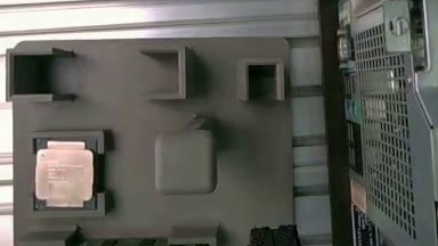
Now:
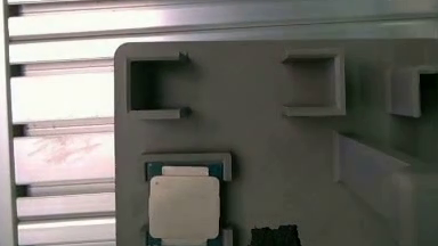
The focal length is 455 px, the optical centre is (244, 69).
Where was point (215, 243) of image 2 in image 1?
[89, 204]
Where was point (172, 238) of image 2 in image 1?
[55, 200]
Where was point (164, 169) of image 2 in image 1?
[49, 143]
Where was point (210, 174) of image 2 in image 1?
[86, 148]
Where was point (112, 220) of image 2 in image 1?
[11, 187]
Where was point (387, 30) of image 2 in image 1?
[241, 29]
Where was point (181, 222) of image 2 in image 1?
[62, 187]
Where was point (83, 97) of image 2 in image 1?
out of view
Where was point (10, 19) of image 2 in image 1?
out of view
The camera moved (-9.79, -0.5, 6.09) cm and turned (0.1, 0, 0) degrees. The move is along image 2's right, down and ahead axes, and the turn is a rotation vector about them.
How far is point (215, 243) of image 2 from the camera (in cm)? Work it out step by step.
In image 1: (89, 204)
Lens distortion: small
Corrected for the turn = (89, 204) rotated by (-0.1, 0, 0) degrees = (89, 205)
Parallax in x = 89 − 215 = -126 px
Pixels from centre = 89 − 244 = -155 px
Depth = (focal length × move right − pixels from centre × move ahead) / parallax = (455 × (-9.79) − (-155) × 6.09) / (-126) = (-4454.45 − (-943.95)) / (-126) = -3510.5 / (-126) = 27.9 cm
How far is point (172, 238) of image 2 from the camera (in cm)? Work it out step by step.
In image 1: (55, 200)
Lens distortion: small
Corrected for the turn = (55, 200) rotated by (-0.1, 0, 0) degrees = (55, 201)
Parallax in x = 55 − 172 = -117 px
Pixels from centre = 55 − 244 = -189 px
Depth = (focal length × move right − pixels from centre × move ahead) / parallax = (455 × (-9.79) − (-189) × 6.09) / (-117) = (-4454.45 − (-1151.01)) / (-117) = -3303.44 / (-117) = 28.2 cm
